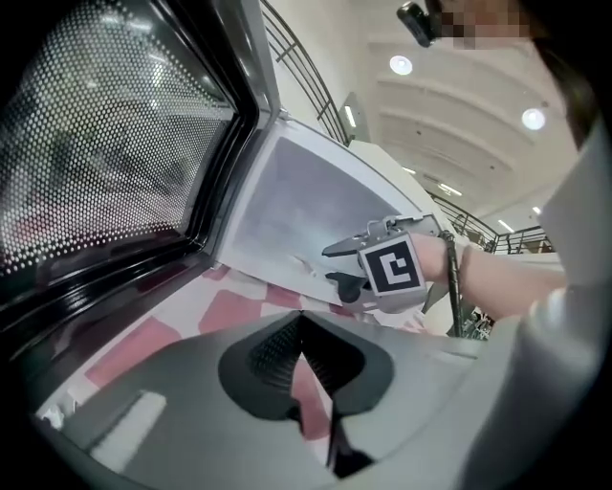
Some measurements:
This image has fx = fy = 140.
Please determine how far apart the spot at pixel (251, 312) and the spot at pixel (430, 221) are.
1: 28.3 centimeters
2: 3.4 centimeters
3: 14.0 centimeters
4: 6.9 centimeters
Answer: 1
the spot at pixel (325, 189) or the spot at pixel (251, 312) nearer to camera
1: the spot at pixel (251, 312)
2: the spot at pixel (325, 189)
Answer: 1
Find the depth of the spot at pixel (226, 258).
1: 42.7 centimeters
2: 21.2 centimeters
Answer: 2
What distance separates the spot at pixel (430, 221) from the camera?
1: 16.8 centimeters
2: 8.5 centimeters
Answer: 1
